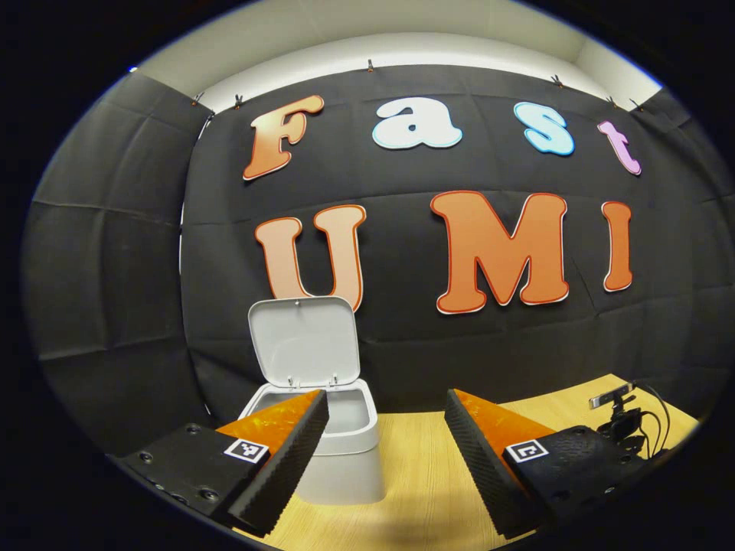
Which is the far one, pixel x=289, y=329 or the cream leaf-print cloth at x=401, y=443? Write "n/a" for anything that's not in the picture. n/a
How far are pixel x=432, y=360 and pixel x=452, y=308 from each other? Roughly 180 millimeters.
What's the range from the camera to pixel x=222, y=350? Estimated at 676 millimeters.
